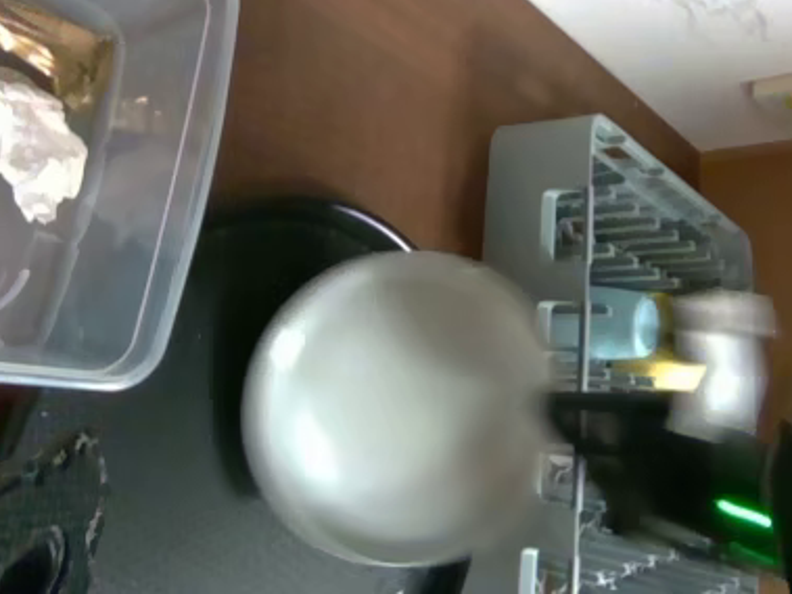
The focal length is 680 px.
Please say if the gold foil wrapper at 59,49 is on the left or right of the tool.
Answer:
Left
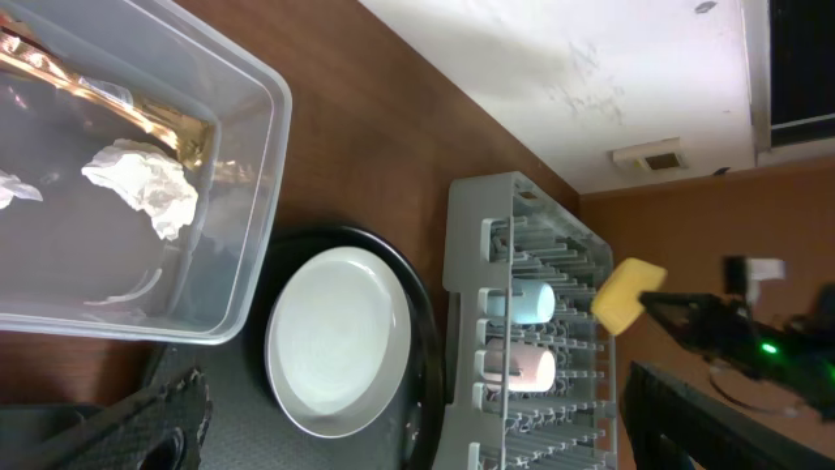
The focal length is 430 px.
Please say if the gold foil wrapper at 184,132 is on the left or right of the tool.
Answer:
Left
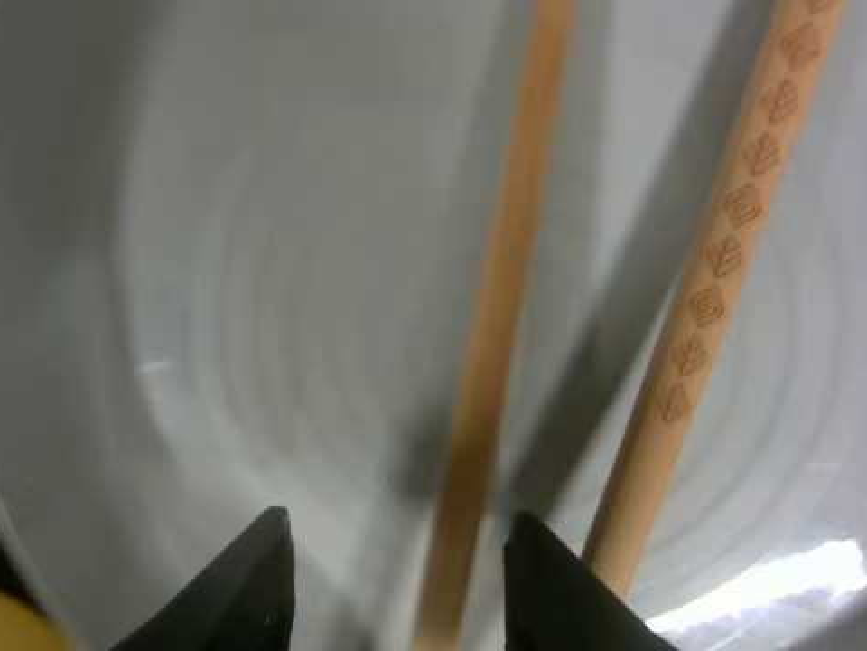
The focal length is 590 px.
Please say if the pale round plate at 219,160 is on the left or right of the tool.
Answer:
Left
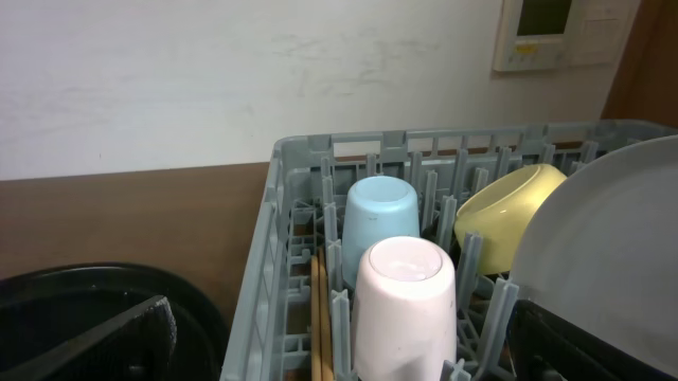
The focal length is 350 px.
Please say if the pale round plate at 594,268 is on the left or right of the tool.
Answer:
Right
